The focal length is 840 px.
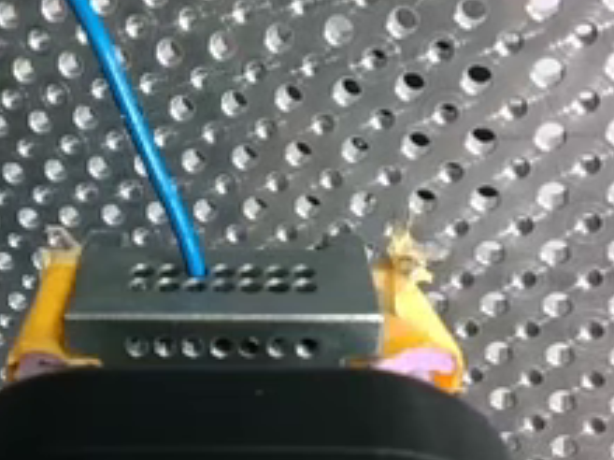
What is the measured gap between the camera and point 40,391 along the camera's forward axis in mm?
83

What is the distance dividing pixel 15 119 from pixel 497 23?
0.179m

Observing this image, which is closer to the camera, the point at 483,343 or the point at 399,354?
the point at 399,354

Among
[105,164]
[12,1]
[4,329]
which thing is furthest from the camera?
[4,329]

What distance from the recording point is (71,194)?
0.324 metres

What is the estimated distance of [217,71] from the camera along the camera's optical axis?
0.933 feet

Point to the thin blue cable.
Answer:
[116, 85]

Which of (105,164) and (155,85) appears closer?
(155,85)

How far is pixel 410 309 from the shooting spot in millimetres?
121

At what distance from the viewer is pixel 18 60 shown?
0.991 feet

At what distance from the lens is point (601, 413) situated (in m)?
0.308

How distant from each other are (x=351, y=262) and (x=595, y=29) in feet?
0.537

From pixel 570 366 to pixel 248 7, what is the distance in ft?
0.541

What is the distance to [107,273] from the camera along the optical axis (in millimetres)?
117

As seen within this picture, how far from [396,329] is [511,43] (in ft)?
0.543

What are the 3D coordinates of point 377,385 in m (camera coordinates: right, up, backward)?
(0.007, -0.016, -0.086)

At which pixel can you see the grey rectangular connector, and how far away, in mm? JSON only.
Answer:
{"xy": [217, 321], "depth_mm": 108}

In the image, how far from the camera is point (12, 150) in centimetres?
32.2

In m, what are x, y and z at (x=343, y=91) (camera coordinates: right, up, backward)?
(0.012, 0.046, -0.279)
